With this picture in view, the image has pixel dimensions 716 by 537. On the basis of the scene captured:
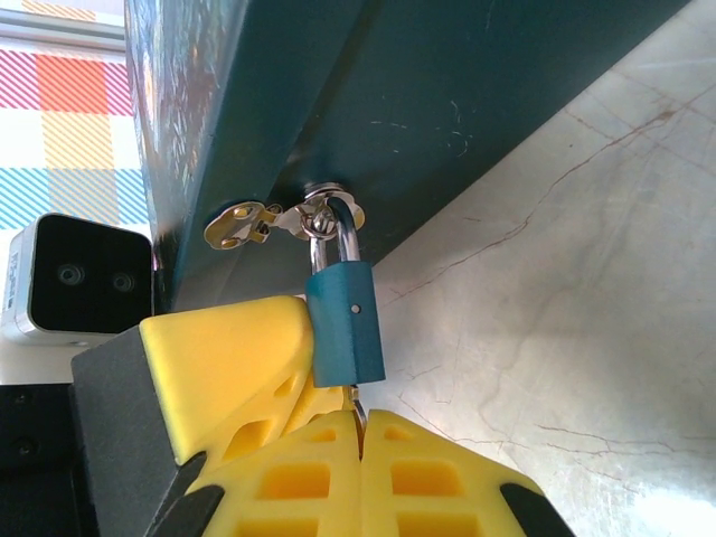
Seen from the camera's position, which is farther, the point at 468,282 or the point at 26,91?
the point at 26,91

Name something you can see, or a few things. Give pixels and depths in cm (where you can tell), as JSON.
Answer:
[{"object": "key", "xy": [360, 413]}, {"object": "padlock", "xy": [345, 324], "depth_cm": 8.9}]

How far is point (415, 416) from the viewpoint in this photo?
0.518 feet

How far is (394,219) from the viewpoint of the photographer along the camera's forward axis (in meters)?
0.130

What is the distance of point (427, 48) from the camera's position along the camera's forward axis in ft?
0.219

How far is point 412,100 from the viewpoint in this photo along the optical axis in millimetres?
78

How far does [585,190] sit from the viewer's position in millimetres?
94

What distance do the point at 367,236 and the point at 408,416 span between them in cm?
7.1

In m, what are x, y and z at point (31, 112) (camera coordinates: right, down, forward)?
(-0.464, -0.228, 0.630)

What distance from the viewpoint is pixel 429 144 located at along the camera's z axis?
0.094m

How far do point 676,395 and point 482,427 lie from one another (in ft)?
0.186

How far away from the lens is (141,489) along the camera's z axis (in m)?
0.089

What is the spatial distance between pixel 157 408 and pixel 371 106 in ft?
0.238

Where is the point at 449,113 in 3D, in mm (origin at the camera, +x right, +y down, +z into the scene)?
(19, -30, 85)

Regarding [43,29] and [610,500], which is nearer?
[610,500]

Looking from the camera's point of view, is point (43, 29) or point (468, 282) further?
point (43, 29)

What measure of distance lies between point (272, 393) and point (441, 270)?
69 mm

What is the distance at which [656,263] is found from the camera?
0.083 m
